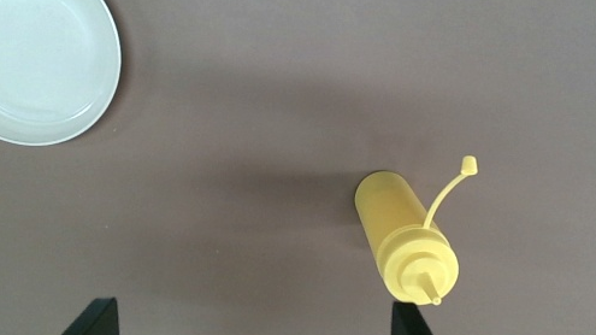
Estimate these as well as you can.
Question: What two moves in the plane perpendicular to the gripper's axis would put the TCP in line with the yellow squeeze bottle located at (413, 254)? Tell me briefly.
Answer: It's 114 mm right and 56 mm down.

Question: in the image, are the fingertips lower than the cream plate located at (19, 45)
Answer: Yes.

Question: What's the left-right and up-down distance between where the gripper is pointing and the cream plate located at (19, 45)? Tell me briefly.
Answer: About 266 mm left and 124 mm up.

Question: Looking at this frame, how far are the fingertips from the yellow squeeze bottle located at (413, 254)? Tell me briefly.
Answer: The yellow squeeze bottle located at (413, 254) is 245 mm away.

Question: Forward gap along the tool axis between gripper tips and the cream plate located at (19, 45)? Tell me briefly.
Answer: 335 mm.

